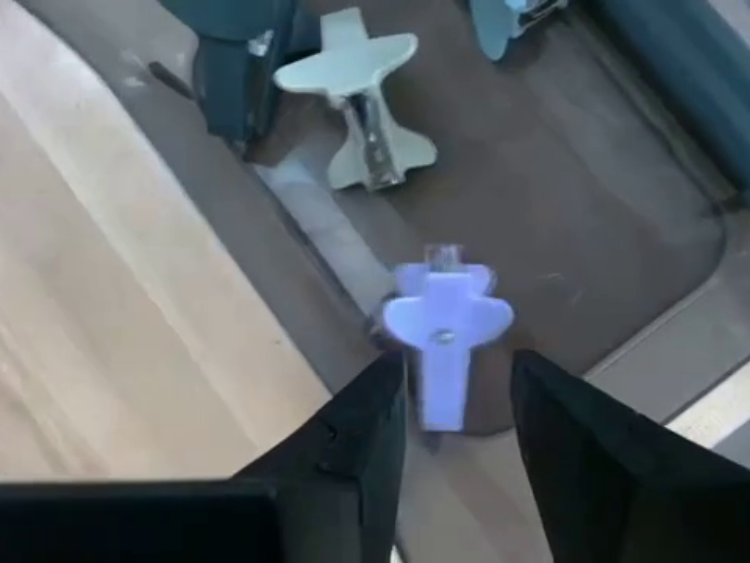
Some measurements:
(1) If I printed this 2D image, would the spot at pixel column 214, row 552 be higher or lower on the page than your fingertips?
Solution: The spot at pixel column 214, row 552 is lower in the 2D image.
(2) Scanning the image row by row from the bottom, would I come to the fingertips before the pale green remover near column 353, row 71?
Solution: Yes.
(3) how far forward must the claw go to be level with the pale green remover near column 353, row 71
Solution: Still 4.7 cm.
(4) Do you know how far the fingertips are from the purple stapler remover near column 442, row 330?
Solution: 1.7 cm.
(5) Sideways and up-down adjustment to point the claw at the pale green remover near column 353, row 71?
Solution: Approximately 2.7 cm left and 6.1 cm up.
